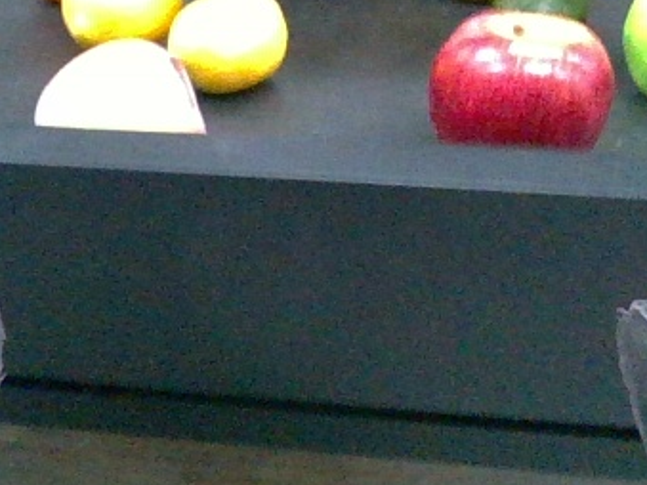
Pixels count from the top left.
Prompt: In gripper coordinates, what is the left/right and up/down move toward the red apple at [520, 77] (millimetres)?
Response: 110 mm right, 63 mm down.

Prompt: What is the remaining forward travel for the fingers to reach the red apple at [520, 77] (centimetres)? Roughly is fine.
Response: 22 cm.

